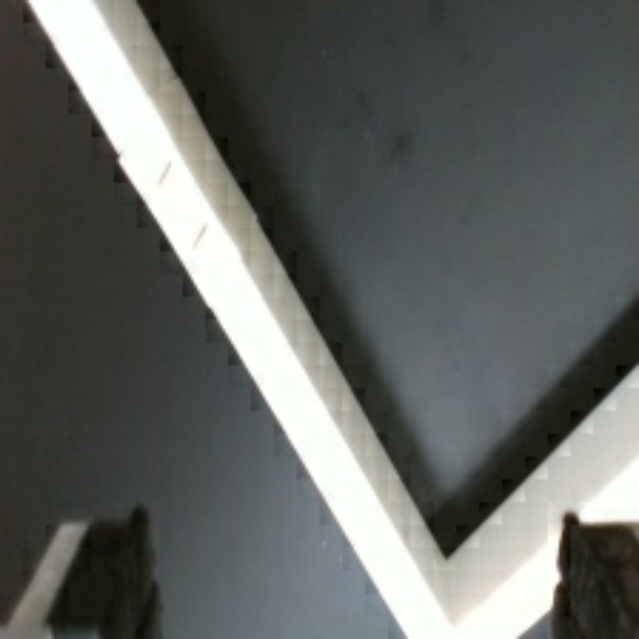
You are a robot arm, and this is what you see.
Looking at this photo, is the point at (38, 366) or the point at (349, 81) farther from where the picture was taken?
Answer:
the point at (38, 366)
how far between the point at (38, 366) and the point at (309, 429)
(Unit: m)
Answer:
0.159 metres
Determine the distance from the point at (477, 494) to the point at (489, 463). (Unit: m)
Answer:
0.013 metres
Compute the norm of the vector from the point at (403, 249) to the point at (349, 81). (Unit: m)
Answer:
0.052 metres
Let me know the depth of the point at (403, 249). (Unit: m)
Answer:
0.217 metres
